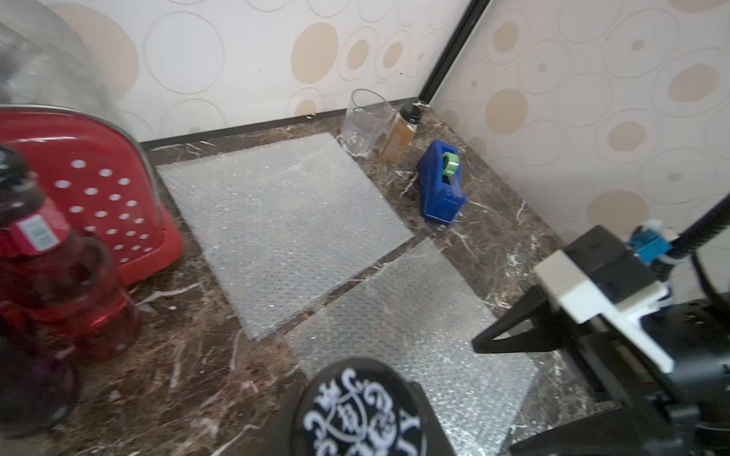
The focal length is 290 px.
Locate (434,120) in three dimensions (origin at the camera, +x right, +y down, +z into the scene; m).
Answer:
(0.183, -0.270, 0.787)

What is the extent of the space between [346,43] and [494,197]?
45.0 cm

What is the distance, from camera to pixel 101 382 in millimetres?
246

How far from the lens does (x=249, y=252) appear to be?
367mm

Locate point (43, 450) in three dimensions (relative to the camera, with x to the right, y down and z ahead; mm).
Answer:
(-253, 164, 211)

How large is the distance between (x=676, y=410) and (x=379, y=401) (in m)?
0.211

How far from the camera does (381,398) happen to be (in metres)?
0.063

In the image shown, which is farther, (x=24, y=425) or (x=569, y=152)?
(x=569, y=152)

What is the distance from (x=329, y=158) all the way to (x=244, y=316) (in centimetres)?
30.7

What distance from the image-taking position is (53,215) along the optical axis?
14.5 centimetres

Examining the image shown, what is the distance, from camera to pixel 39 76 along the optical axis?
0.528ft

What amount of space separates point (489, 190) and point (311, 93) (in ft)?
1.489

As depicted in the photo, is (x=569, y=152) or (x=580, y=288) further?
(x=569, y=152)

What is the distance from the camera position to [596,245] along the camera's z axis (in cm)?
17.4

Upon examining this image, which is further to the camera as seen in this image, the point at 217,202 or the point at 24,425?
the point at 217,202

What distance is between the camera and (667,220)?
2.055ft

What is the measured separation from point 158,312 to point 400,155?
468 millimetres

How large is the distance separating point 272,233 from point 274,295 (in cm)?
8.7

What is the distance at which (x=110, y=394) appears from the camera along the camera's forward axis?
24.4cm

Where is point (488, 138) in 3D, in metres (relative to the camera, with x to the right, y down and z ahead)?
(0.337, -0.229, 0.813)

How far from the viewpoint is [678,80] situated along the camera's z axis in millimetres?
555

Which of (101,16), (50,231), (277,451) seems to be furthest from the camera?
(101,16)

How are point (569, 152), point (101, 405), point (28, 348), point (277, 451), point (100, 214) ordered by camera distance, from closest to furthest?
1. point (277, 451)
2. point (28, 348)
3. point (100, 214)
4. point (101, 405)
5. point (569, 152)
